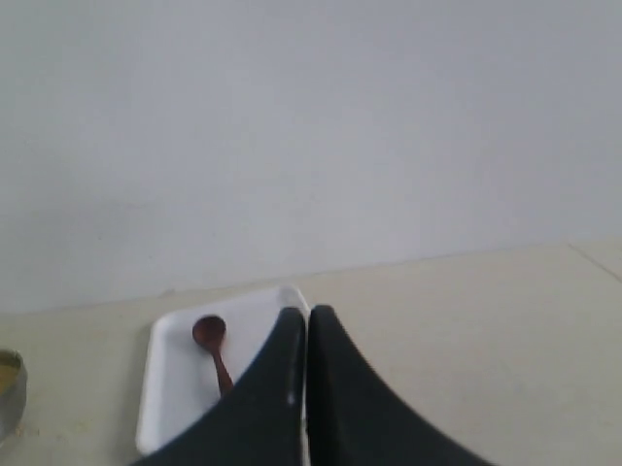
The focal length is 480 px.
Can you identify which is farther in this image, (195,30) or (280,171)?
(280,171)

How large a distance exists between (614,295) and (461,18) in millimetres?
373

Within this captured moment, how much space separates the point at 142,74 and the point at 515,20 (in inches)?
18.10

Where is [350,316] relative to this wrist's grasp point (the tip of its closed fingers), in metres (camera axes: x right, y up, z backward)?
(0.052, -0.096, -0.474)

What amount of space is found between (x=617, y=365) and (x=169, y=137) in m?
0.558

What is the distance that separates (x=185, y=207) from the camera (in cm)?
66.9

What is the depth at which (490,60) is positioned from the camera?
601 millimetres

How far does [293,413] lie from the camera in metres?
0.073

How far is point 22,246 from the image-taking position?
26.96 inches

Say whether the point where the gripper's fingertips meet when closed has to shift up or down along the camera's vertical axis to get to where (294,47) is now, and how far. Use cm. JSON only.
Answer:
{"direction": "up", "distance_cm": 23.5}

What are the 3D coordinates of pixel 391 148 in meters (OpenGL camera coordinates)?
(0.110, 0.087, -0.641)

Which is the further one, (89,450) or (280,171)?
(280,171)

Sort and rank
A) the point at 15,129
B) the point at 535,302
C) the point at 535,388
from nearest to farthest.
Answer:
the point at 535,388 → the point at 535,302 → the point at 15,129

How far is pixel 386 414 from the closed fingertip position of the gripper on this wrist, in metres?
0.049

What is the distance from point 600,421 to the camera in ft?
1.281

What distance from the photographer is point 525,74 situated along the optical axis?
23.97 inches

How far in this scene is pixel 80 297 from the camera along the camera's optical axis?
0.716m

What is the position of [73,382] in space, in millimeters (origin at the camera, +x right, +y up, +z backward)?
(-264, -190, -541)

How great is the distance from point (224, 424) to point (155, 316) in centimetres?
63.6

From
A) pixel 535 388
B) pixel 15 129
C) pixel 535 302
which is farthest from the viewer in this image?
pixel 15 129

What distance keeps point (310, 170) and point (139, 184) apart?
234 millimetres

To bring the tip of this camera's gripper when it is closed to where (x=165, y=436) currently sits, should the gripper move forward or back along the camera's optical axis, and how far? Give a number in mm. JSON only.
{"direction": "forward", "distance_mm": 319}

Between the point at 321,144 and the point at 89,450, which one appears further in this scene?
the point at 321,144

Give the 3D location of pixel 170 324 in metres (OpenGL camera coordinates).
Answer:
(-0.180, -0.146, -0.624)

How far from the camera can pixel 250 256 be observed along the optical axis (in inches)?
27.57

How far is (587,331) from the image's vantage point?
19.92 inches

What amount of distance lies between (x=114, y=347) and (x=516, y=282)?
515 millimetres
